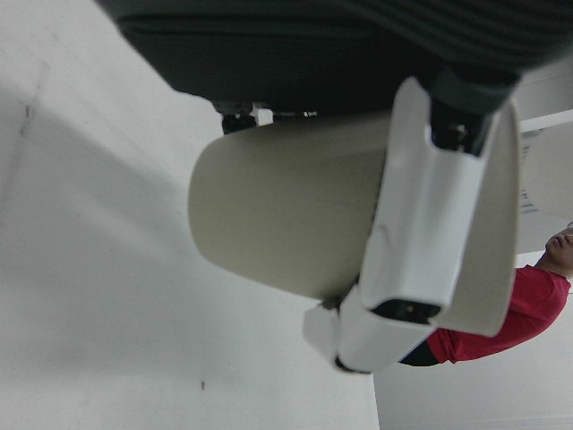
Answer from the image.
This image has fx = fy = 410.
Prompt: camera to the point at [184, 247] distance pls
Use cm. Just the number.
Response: 34.0

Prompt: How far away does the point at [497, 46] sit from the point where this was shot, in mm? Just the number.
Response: 61

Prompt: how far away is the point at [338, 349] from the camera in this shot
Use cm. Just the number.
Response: 10.8

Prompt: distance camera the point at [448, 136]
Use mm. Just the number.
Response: 77

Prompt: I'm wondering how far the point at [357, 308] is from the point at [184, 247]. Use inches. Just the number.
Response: 10.3

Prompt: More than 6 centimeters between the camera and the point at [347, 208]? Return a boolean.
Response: true

